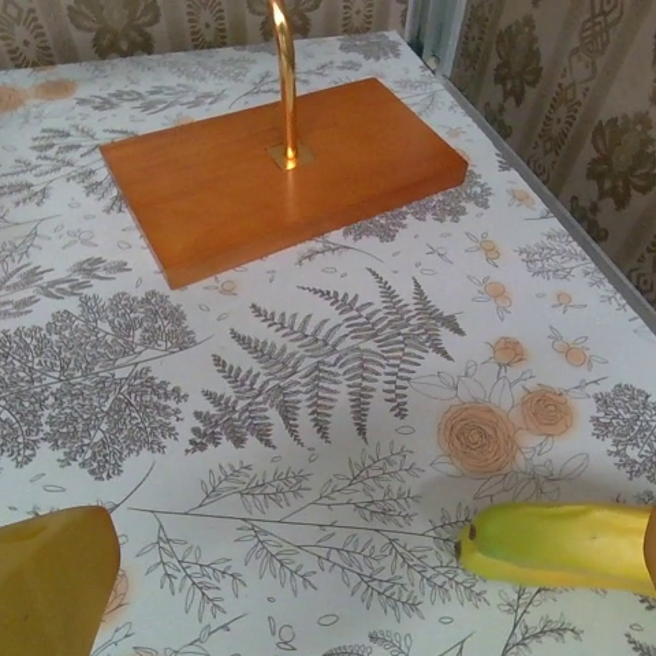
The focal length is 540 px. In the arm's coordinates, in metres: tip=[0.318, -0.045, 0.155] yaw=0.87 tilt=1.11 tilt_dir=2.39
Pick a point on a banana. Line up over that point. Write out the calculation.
Banana: at (556, 544)
Going straight down, the gripper lands at: (348, 648)
Gap right in the picture ≈ 0.070 m
Gap up in the picture ≈ 0.025 m
Picture right, in the arm's axes = (cos(yaw), sin(yaw)) = (cos(0.87), sin(0.87)) = (0.645, 0.764)
Picture up, in the arm's axes = (-sin(yaw), cos(yaw)) = (-0.764, 0.645)
Move = gap right × picture right + gap up × picture up = 0.070 × (0.645, 0.764) + 0.025 × (-0.764, 0.645) = (0.026, 0.070) m
Goal = tip + move = (0.318, -0.045) + (0.026, 0.070) = (0.344, 0.025) m
Distance to move = √(0.026² + 0.070²) = 0.075 m
Already lined up (within 0.02 m)? 0.075 ≥ 0.02, so no
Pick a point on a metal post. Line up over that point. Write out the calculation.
Metal post: at (289, 99)
Going straight down, the gripper lands at: (348, 648)
Gap right in the picture ≈ -0.043 m
Gap up in the picture ≈ 0.274 m
Picture right, in the arm's axes = (cos(yaw), sin(yaw)) = (cos(0.87), sin(0.87)) = (0.645, 0.764)
Picture up, in the arm's axes = (-sin(yaw), cos(yaw)) = (-0.764, 0.645)
Move = gap right × picture right + gap up × picture up = -0.043 × (0.645, 0.764) + 0.274 × (-0.764, 0.645) = (-0.237, 0.144) m
Goal = tip + move = (0.318, -0.045) + (-0.237, 0.144) = (0.081, 0.099) m
Distance to move = √((-0.237)² + 0.144²) = 0.277 m
Already lined up (within 0.02 m)? 0.277 ≥ 0.02, so no
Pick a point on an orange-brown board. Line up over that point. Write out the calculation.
Orange-brown board: at (276, 178)
Going straight down, the gripper lands at: (348, 648)
Gap right in the picture ≈ -0.051 m
Gap up in the picture ≈ 0.254 m
Picture right, in the arm's axes = (cos(yaw), sin(yaw)) = (cos(0.87), sin(0.87)) = (0.645, 0.764)
Picture up, in the arm's axes = (-sin(yaw), cos(yaw)) = (-0.764, 0.645)
Move = gap right × picture right + gap up × picture up = -0.051 × (0.645, 0.764) + 0.254 × (-0.764, 0.645) = (-0.227, 0.125) m
Goal = tip + move = (0.318, -0.045) + (-0.227, 0.125) = (0.091, 0.080) m
Distance to move = √((-0.227)² + 0.125²) = 0.259 m
Already lined up (within 0.02 m)? 0.259 ≥ 0.02, so no
